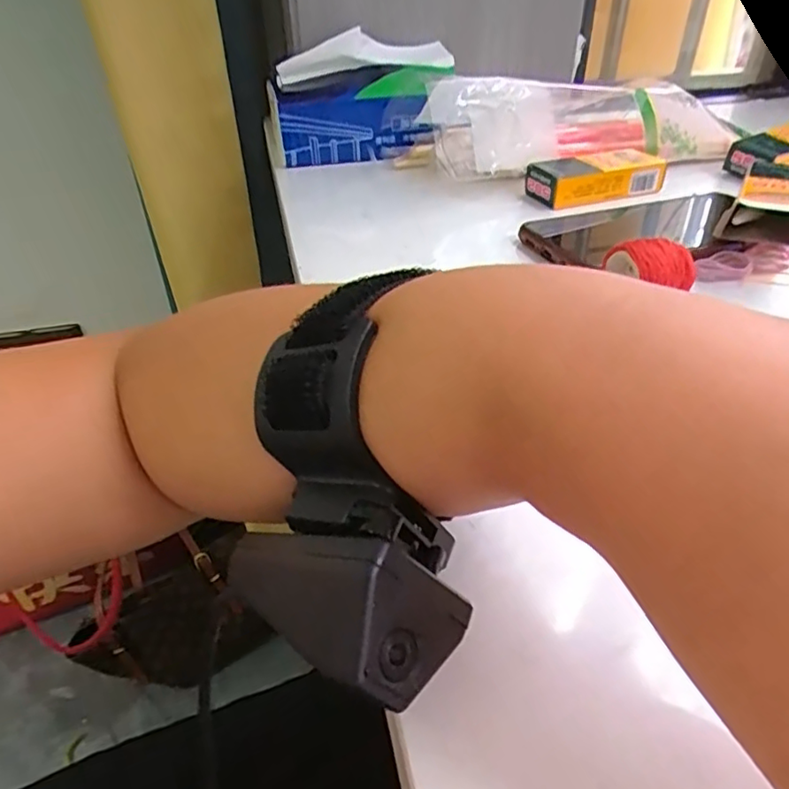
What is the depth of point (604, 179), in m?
0.426
